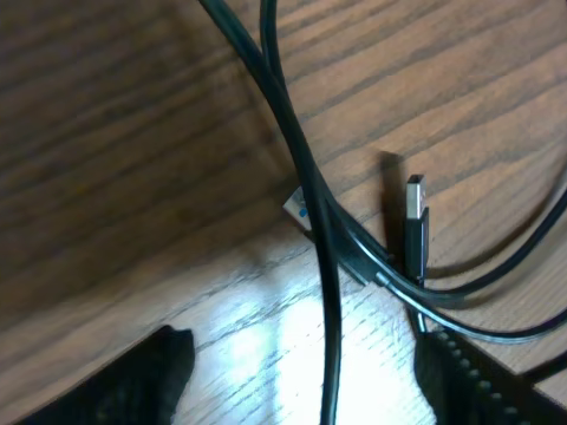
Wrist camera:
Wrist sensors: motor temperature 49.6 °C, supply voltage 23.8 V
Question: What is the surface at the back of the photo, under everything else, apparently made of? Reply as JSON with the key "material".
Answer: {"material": "wood"}

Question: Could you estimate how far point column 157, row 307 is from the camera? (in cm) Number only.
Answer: 12.1

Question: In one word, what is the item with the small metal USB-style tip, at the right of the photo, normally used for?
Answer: Connecting

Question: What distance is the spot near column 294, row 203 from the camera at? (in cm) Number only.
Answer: 12.7

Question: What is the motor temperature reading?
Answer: 49.6 °C

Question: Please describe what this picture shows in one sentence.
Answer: Black cables, some with metal-tipped connectors, lie across a brown wood-grain surface, with blurry dark gripper fingers at the bottom edge.

